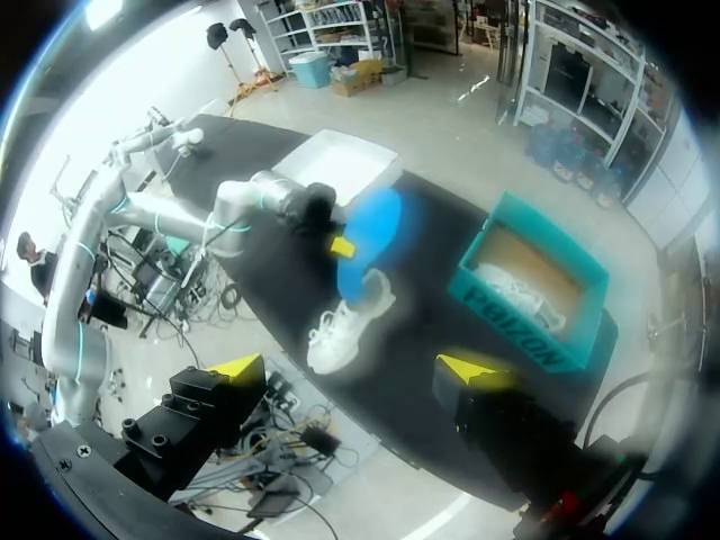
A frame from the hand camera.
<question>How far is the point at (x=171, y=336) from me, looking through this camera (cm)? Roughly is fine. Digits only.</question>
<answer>160</answer>
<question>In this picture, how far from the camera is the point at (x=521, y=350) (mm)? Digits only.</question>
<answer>482</answer>
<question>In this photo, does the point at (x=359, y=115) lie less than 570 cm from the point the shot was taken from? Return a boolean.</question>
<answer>True</answer>
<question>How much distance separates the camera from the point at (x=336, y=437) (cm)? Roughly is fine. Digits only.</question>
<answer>103</answer>
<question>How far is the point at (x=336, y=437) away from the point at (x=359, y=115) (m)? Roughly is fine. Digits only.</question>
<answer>3.02</answer>
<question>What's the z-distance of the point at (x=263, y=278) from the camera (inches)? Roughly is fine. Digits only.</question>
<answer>28</answer>
